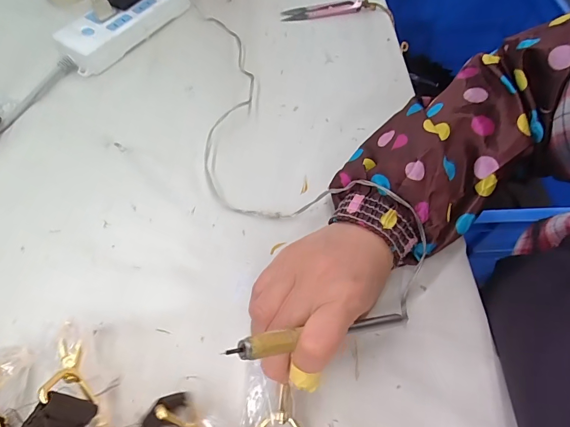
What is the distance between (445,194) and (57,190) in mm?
355

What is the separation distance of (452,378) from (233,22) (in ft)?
1.550

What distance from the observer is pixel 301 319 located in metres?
0.211

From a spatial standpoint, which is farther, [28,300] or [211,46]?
[211,46]

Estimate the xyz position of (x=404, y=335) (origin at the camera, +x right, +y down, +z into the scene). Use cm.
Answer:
(8.6, 8.8, 26.6)

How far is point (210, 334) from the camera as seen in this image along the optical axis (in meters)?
0.284

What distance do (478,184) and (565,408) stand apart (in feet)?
0.484

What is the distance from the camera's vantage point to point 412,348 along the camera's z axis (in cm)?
26.3

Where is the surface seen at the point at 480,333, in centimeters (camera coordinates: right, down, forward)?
(14.2, 8.7, 26.8)

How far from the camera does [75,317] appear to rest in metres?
0.294

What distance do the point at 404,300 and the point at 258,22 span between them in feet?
1.311

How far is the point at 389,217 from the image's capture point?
263 mm

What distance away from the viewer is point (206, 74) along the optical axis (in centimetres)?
44.3

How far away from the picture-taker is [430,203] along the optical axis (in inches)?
10.62

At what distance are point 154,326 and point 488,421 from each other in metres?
0.244

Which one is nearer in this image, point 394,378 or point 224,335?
point 394,378

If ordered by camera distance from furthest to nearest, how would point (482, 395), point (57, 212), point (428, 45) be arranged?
point (428, 45), point (57, 212), point (482, 395)

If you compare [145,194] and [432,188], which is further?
[145,194]

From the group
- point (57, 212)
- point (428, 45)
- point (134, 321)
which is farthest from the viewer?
point (428, 45)

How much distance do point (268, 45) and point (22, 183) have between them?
312mm

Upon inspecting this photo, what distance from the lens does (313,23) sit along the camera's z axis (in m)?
0.472

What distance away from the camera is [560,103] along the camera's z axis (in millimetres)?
262

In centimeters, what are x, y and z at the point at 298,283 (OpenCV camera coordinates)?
(0.8, 4.1, 21.9)
